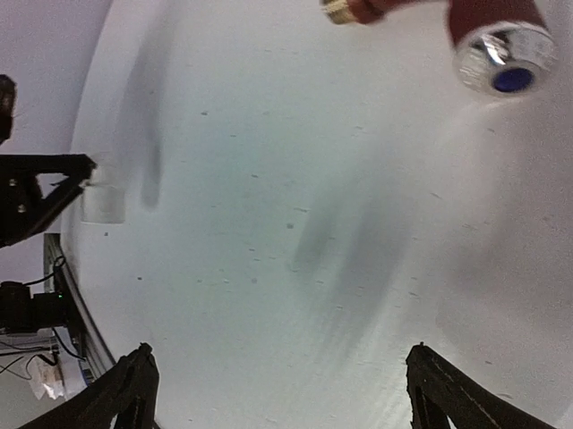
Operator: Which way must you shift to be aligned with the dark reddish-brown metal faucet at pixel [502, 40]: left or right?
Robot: right
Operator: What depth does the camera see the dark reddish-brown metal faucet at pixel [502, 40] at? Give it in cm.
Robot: 6.4
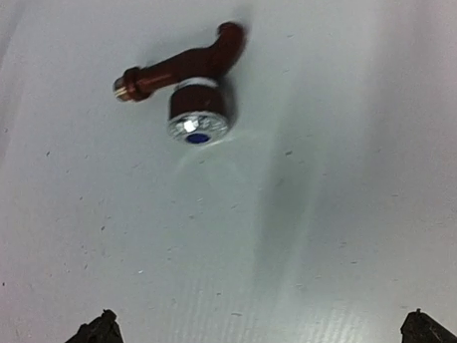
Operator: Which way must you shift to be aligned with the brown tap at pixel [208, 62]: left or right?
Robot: left
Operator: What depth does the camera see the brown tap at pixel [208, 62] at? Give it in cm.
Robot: 22.5
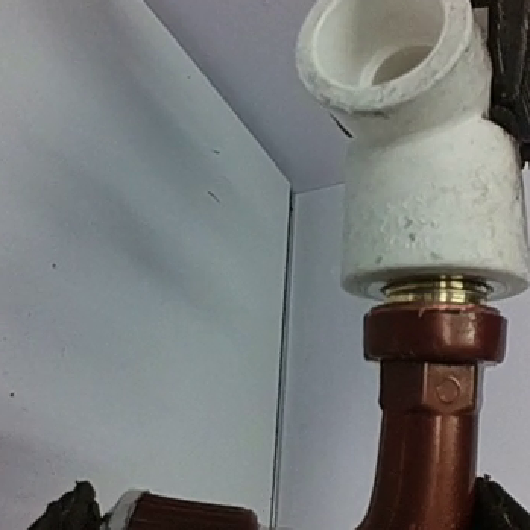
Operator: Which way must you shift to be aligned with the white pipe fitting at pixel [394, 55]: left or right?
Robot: right
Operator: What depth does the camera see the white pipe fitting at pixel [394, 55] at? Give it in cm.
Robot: 9.3
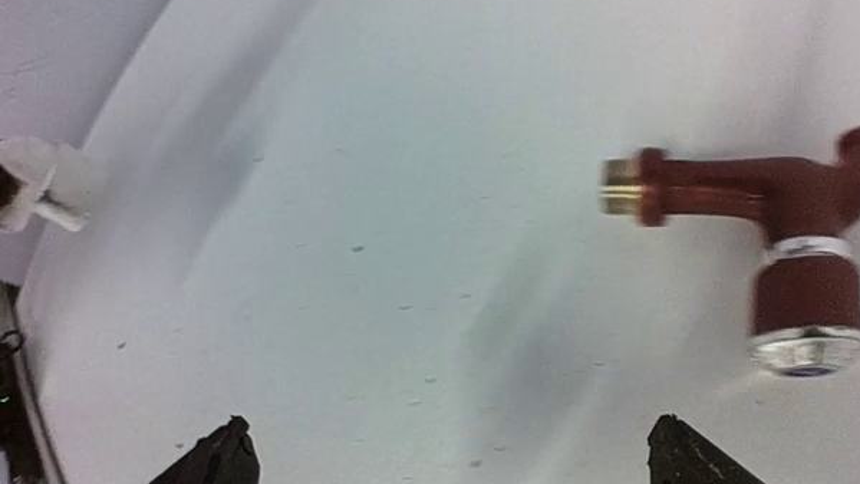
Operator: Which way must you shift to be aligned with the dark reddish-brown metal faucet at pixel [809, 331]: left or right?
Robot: right
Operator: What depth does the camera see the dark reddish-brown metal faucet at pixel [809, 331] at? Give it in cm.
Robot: 10.5
